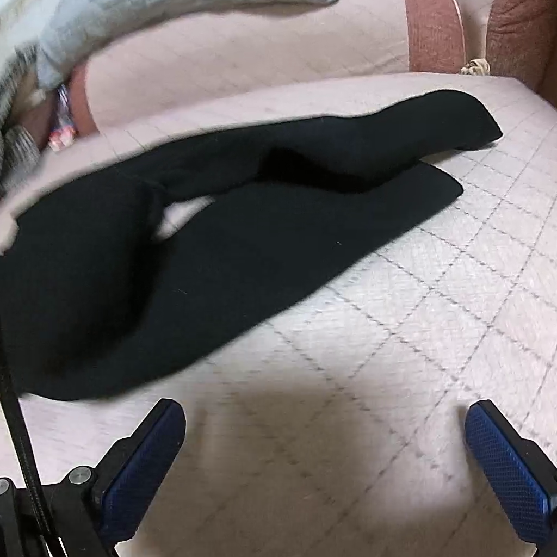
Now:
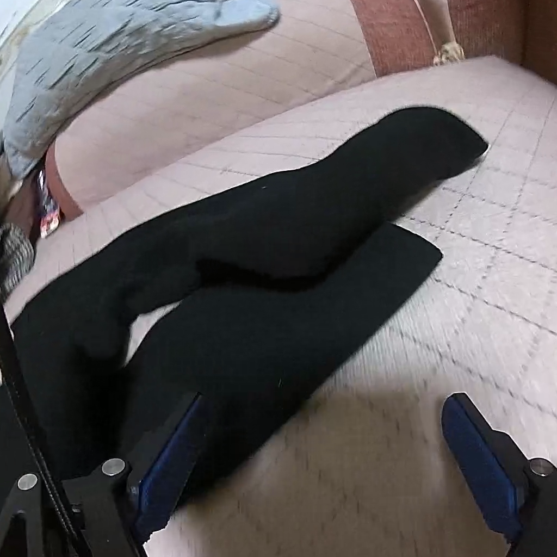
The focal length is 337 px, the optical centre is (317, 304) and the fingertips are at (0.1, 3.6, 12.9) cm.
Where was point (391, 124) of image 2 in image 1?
[435, 98]
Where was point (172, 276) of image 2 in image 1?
[220, 170]
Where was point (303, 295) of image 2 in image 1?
[353, 197]
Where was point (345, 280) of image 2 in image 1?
[389, 190]
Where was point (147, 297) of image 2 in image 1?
[188, 187]
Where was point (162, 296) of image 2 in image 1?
[203, 188]
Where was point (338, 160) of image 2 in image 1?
[390, 112]
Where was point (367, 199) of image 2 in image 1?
[415, 139]
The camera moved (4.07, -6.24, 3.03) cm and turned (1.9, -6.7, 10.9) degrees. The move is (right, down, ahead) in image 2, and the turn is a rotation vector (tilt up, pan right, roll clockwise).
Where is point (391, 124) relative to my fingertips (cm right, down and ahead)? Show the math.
In image 1: (435, 98)
Lens distortion: too large to triangulate
Estimated depth ≈ 17.8 cm
Right of the camera ≈ 4.4 cm
Down from the camera ≈ -10.8 cm
From the fingertips = (right, down, depth) − fingertips = (4.4, -10.8, 17.8) − (0.1, 3.6, 12.9) = (4.3, -14.4, 4.9) cm
Would closing now pinch that exact spot? no
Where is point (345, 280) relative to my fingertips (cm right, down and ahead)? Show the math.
In image 1: (389, 190)
Lens distortion: too large to triangulate
Estimated depth ≈ 16.9 cm
Right of the camera = (x − centre x) × depth / focal length = (345 − 317) × 16.9 / 337 = 1.4 cm
Down from the camera = (y − centre y) × depth / focal length = (280 − 304) × 16.9 / 337 = -1.2 cm
From the fingertips = (right, down, depth) − fingertips = (1.4, -1.2, 16.9) − (0.1, 3.6, 12.9) = (1.3, -4.8, 4.0) cm
Would closing now pinch that exact spot? no
